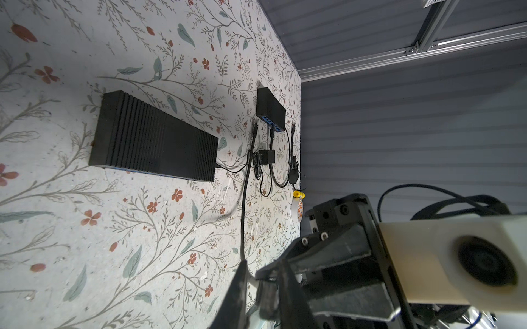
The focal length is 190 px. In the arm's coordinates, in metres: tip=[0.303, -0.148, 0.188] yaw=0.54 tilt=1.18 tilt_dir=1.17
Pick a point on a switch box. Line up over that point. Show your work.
Switch box: at (154, 148)
Where the gripper would land: (92, 234)
Gap right in the picture: about 0.034 m
Gap up in the picture: about 0.079 m
Picture right, in the arm's axes = (cos(yaw), sin(yaw)) = (cos(0.54), sin(0.54)) = (0.858, 0.514)
Picture up, in the arm's axes = (-sin(yaw), cos(yaw)) = (-0.514, 0.858)
Move = gap right * picture right + gap up * picture up = 0.034 * (0.858, 0.514) + 0.079 * (-0.514, 0.858) = (-0.011, 0.085) m
Goal = tip + move = (0.303, -0.148) + (-0.011, 0.085) = (0.292, -0.063) m
Length of the move = sqrt((-0.011)^2 + 0.085^2) = 0.086 m
Lined up already (within 0.02 m)? 0.086 >= 0.02, so no
